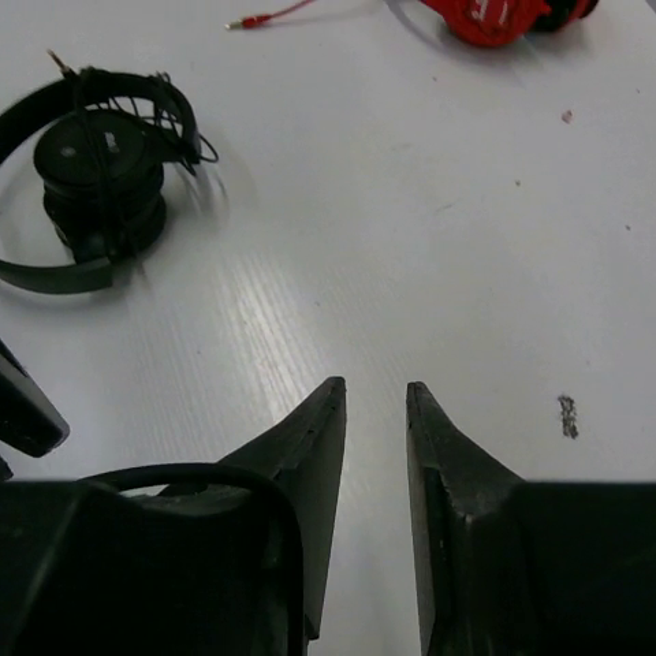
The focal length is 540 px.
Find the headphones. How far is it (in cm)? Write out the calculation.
Pixel: (99, 160)
Edges: (6, 110), (154, 241)
Size in the image = sqrt((154 - 6)^2 + (241 - 110)^2) = 198 px
Real size: about 12.1 cm
Depth = focal length * real size / size in the image = 540 * 12.1 / 198 = 33.0 cm
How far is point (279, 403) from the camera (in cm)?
32.8
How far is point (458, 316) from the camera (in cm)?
36.9
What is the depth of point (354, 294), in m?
0.365
